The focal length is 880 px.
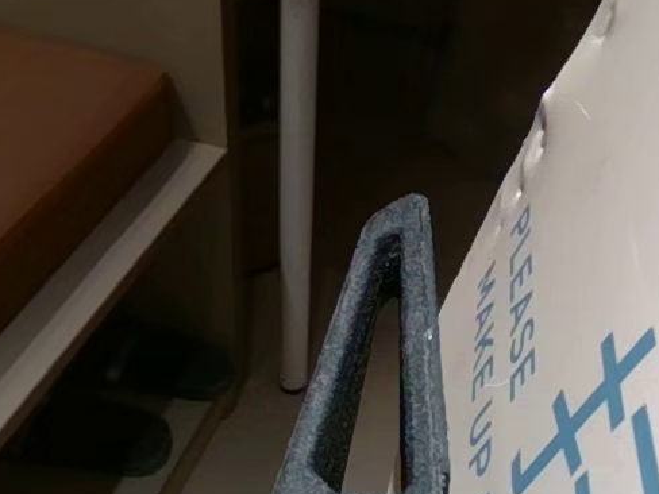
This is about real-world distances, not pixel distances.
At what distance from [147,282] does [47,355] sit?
420 millimetres

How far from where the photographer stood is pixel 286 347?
120.2 cm

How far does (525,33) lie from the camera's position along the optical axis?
1578mm

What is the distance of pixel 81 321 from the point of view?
2.500 ft

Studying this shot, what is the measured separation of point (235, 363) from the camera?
1.196 metres

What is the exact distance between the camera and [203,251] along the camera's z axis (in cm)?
108.3

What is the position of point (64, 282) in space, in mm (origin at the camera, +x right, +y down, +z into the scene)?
(-232, 32, 794)

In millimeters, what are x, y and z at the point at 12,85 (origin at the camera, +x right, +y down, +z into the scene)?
(-300, -154, 868)

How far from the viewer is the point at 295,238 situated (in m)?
1.065

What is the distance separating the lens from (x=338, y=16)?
81.32 inches

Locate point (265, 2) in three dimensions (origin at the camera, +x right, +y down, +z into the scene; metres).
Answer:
(-0.067, -0.264, 0.962)

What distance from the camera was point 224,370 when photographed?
116.4cm

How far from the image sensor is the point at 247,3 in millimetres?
962

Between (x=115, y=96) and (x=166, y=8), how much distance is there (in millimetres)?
102
